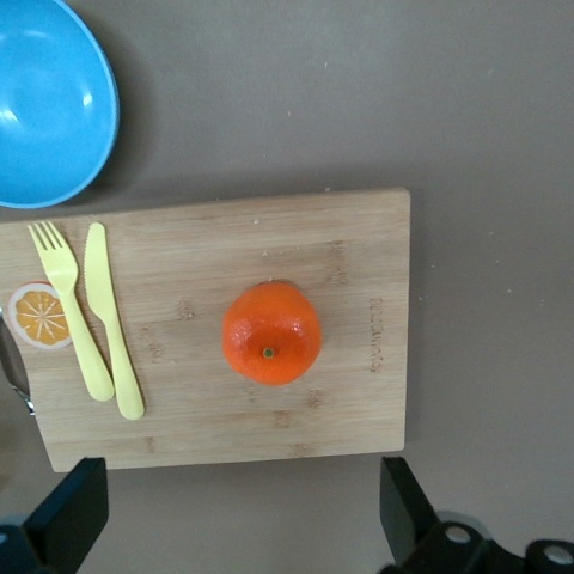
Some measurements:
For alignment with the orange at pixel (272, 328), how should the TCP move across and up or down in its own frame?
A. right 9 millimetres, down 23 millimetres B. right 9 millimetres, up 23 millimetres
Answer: B
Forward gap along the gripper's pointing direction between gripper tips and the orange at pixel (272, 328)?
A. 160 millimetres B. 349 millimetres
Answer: A
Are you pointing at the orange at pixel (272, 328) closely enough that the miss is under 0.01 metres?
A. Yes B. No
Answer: B
